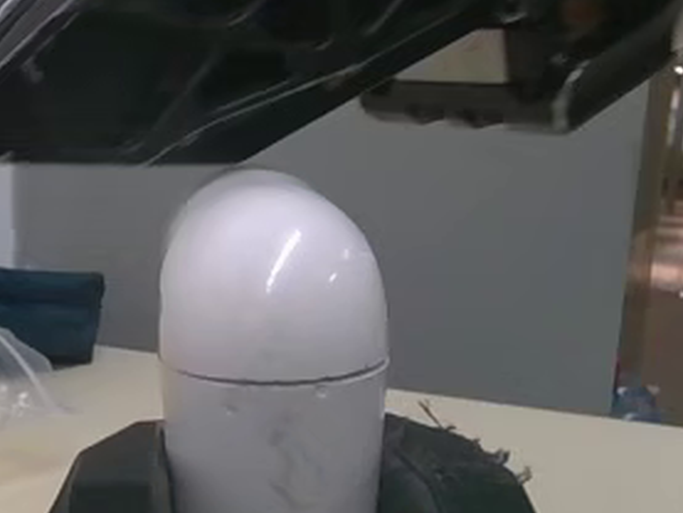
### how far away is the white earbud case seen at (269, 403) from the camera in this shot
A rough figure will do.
8 centimetres

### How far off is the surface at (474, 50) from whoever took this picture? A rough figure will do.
14 centimetres

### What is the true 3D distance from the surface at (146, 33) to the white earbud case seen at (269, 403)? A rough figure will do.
4 centimetres

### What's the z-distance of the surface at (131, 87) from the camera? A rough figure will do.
10 centimetres

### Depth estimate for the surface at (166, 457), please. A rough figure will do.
9 centimetres

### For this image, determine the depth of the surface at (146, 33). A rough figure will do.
9 centimetres

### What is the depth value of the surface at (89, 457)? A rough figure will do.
8 centimetres

